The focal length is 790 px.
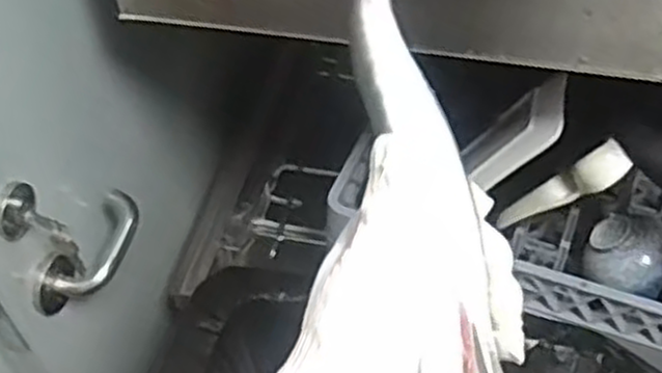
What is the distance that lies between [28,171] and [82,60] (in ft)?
0.374

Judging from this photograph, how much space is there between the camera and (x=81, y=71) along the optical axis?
74.5cm

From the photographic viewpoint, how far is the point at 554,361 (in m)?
0.816

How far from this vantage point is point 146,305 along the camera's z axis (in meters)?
0.974

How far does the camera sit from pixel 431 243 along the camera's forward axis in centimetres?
33.9

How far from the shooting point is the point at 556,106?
0.758 metres

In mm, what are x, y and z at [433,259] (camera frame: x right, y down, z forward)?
(44, 31, 339)

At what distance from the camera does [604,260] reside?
85.1cm

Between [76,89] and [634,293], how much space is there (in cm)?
60.3

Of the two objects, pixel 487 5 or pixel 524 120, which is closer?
pixel 487 5

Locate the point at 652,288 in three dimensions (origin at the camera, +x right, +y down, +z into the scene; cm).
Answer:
(33.8, 10.7, 82.9)

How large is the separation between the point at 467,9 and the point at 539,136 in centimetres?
21.2

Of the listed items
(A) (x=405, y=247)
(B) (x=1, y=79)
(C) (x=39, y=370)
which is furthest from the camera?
(C) (x=39, y=370)

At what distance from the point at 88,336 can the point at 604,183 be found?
1.922 feet

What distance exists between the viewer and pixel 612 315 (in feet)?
2.708

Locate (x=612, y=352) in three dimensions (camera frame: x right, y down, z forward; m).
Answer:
(0.294, 0.173, 0.819)

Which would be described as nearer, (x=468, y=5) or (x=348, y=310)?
(x=348, y=310)

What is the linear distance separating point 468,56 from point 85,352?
570mm

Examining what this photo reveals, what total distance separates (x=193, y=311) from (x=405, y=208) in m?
0.571

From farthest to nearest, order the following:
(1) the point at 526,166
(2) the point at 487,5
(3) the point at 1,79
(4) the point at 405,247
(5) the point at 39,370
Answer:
(5) the point at 39,370
(1) the point at 526,166
(3) the point at 1,79
(2) the point at 487,5
(4) the point at 405,247

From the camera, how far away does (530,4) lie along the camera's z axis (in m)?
0.575

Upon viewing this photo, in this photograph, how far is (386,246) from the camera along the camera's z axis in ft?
1.111
